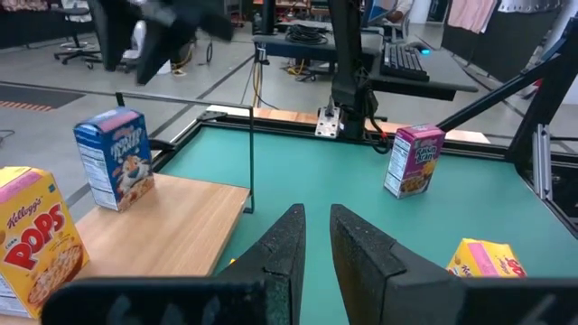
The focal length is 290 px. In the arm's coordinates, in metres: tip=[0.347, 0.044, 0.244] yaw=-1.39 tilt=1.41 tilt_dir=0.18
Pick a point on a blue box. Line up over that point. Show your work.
Blue box: at (114, 157)
Spot straight below the gripper: below the picture
Offset right in the picture ≈ -0.228 m
Offset up in the picture ≈ 0.235 m
Picture right, in the arm's axes = (cos(yaw), sin(yaw)) = (cos(-1.39), sin(-1.39)) = (0.180, -0.984)
Picture up, in the arm's axes = (-sin(yaw), cos(yaw)) = (0.984, 0.180)
Move = offset right × picture right + offset up × picture up = -0.228 × (0.180, -0.984) + 0.235 × (0.984, 0.180) = (0.190, 0.267) m
New position = tip + move = (0.347, 0.044) + (0.190, 0.267) = (0.537, 0.311) m
Length of the move = √(0.190² + 0.267²) = 0.328 m
Lined up before moving (within 0.02 m)? 0.328 ≥ 0.02, so no
